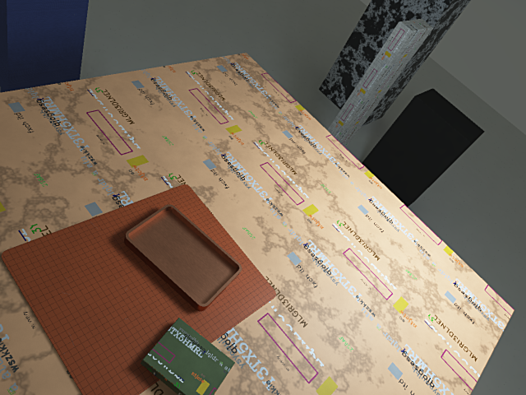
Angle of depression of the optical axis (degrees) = 43
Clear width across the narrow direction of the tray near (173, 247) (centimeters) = 10.7
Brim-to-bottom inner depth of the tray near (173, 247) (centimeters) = 1.3
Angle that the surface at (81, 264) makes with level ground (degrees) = 0
